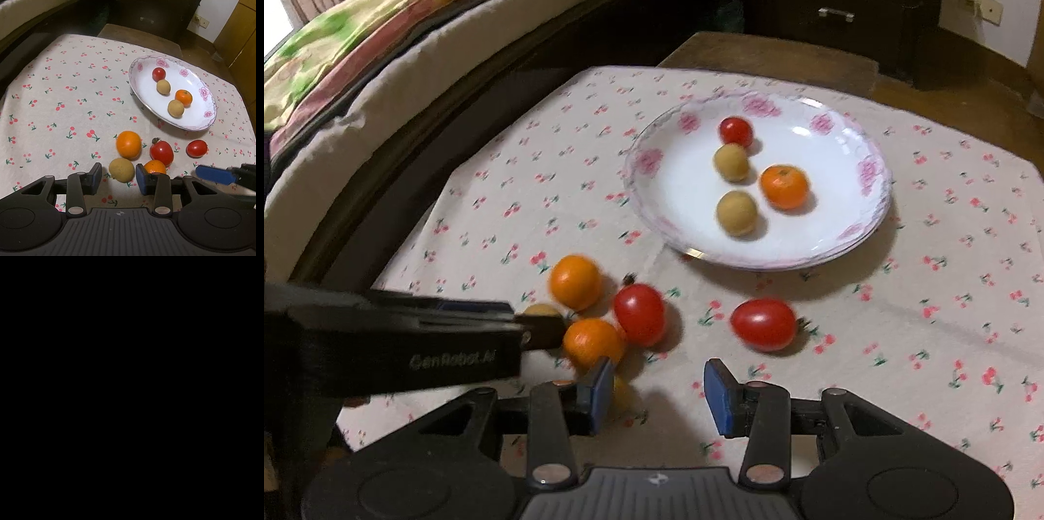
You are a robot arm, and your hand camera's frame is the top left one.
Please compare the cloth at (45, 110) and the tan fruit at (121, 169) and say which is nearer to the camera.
The tan fruit is nearer.
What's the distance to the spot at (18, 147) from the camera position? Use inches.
I'd estimate 6.1 in.
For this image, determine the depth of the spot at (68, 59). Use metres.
0.269 m from the camera.
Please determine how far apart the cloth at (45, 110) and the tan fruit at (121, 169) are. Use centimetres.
Best guess: 14.1 cm.
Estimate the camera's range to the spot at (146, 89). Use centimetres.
Roughly 26.3 cm from the viewpoint.
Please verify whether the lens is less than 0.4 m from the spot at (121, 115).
yes
